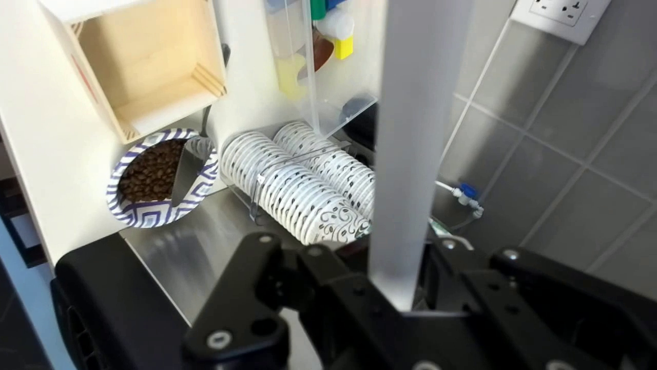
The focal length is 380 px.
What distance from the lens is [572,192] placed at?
1.997 feet

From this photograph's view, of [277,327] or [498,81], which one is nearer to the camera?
[277,327]

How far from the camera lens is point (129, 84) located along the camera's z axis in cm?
42.3

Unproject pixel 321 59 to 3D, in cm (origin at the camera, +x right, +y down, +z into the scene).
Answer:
(-1.6, -20.5, 60.9)

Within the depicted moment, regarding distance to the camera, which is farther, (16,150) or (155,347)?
(155,347)

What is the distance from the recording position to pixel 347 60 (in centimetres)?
67.7

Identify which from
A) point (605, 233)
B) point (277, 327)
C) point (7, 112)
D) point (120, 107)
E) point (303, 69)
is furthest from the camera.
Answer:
point (605, 233)

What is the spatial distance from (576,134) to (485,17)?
230 millimetres

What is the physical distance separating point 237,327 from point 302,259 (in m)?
0.03

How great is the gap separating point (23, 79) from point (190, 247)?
0.29 meters

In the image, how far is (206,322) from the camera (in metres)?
0.09

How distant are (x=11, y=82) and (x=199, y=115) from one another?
0.20 meters

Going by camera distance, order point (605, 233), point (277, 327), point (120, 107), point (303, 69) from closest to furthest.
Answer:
point (277, 327) < point (120, 107) < point (303, 69) < point (605, 233)

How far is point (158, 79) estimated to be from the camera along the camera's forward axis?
444mm

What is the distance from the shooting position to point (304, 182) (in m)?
0.53

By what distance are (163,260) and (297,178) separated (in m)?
0.22

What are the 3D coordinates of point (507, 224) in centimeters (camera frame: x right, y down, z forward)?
(33.2, 7.1, 71.0)

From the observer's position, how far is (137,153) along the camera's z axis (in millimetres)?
440

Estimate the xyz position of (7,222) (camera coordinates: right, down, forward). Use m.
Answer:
(-0.458, 0.051, 0.534)

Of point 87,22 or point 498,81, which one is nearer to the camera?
point 87,22

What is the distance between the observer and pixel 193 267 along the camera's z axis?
54.0cm

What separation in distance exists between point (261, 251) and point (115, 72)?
380 millimetres

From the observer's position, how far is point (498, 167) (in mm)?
677
